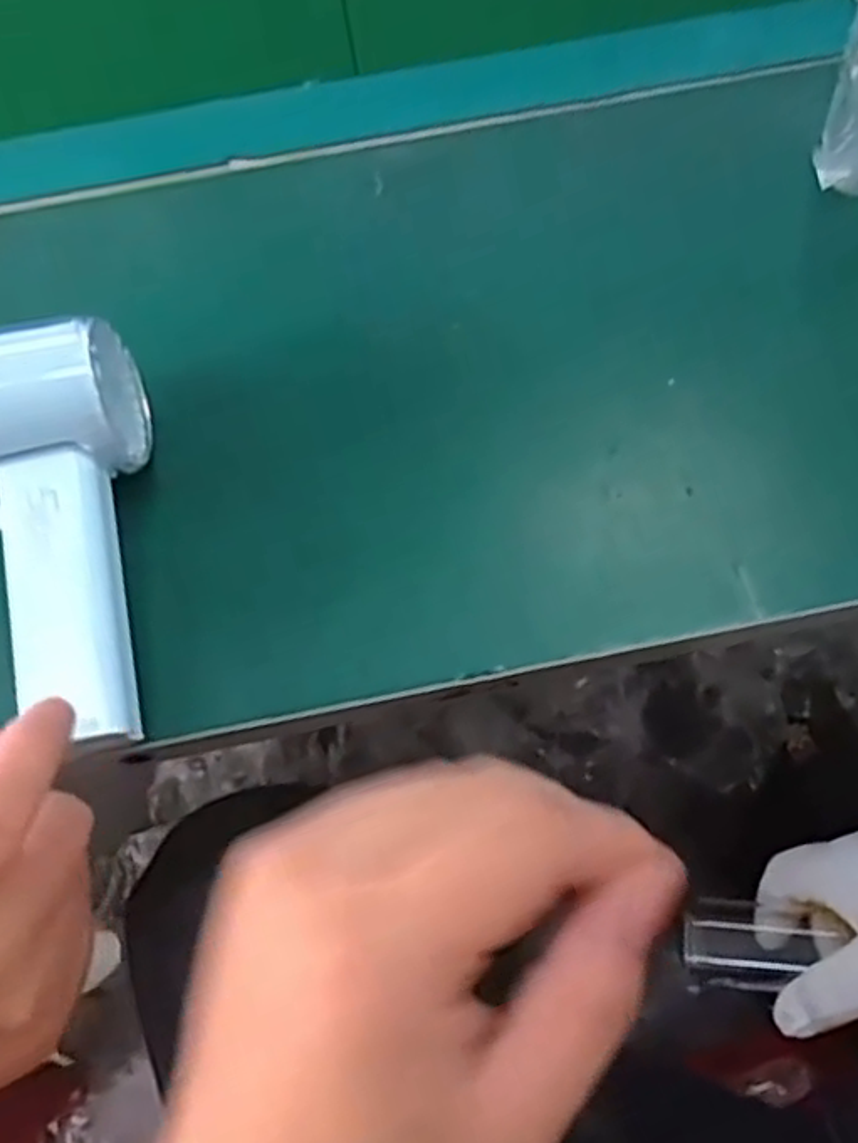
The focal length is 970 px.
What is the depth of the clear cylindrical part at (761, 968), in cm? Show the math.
Opposite edges: (681, 926), (850, 939)
Actual span: about 8.6 cm
Span in the image = sqrt((850 - 681)^2 + (939 - 926)^2) = 169 px
Distance = focal length * actual span / span in the image = 970 * 8.6 / 169 = 49.4 cm
